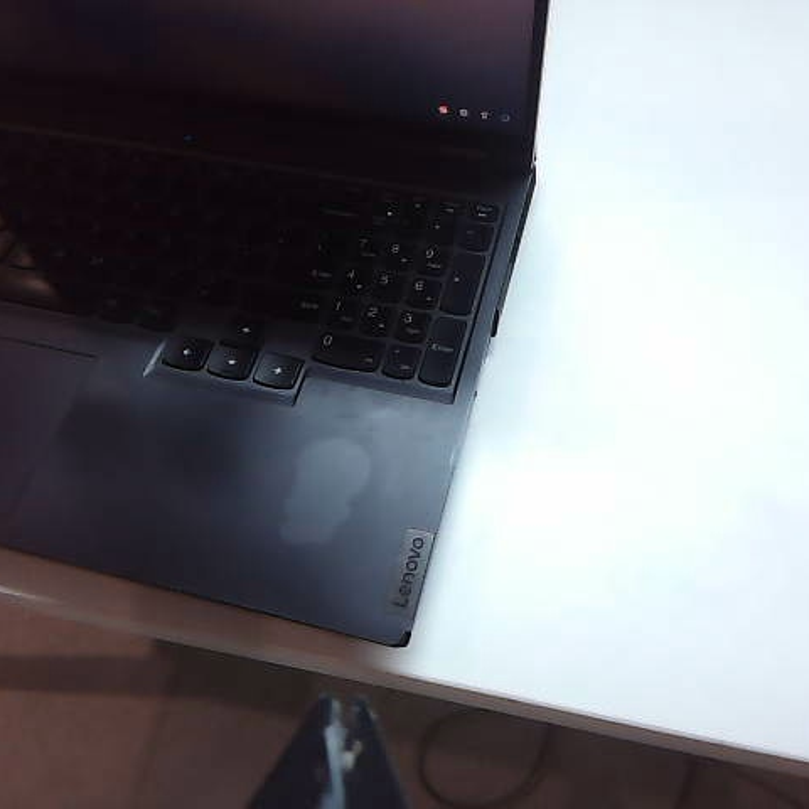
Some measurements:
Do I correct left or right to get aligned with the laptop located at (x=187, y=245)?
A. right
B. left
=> B. left
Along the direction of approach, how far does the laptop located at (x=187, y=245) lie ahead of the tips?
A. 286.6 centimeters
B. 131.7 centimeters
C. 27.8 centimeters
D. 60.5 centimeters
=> C. 27.8 centimeters
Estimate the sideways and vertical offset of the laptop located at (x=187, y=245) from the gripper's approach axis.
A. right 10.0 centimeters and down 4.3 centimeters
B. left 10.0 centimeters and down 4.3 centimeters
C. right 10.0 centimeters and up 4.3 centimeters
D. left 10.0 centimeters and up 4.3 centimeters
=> B. left 10.0 centimeters and down 4.3 centimeters
